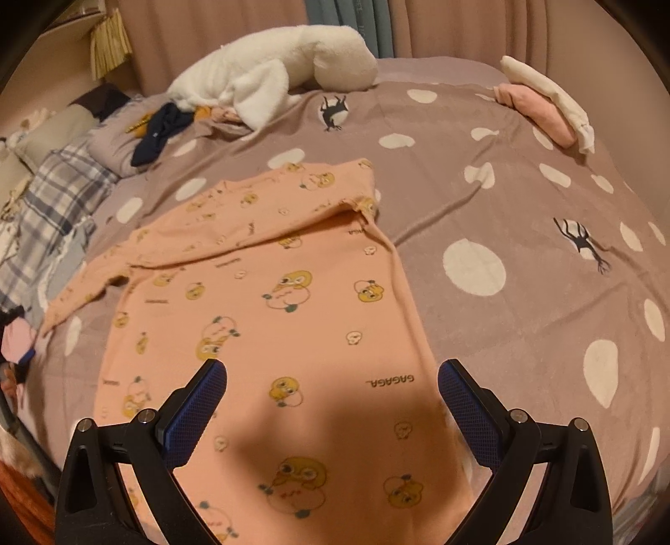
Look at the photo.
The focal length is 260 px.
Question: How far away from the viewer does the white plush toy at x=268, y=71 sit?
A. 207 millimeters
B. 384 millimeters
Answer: B

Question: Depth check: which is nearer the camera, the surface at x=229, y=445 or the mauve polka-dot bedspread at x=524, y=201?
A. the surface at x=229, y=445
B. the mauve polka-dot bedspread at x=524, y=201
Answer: A

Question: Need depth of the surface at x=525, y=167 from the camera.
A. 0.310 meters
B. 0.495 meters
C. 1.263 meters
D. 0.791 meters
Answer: A

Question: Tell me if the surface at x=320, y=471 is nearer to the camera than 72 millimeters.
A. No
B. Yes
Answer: A

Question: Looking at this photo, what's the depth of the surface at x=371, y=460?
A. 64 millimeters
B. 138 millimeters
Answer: B

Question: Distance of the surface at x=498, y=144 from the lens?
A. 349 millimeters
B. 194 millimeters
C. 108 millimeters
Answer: A

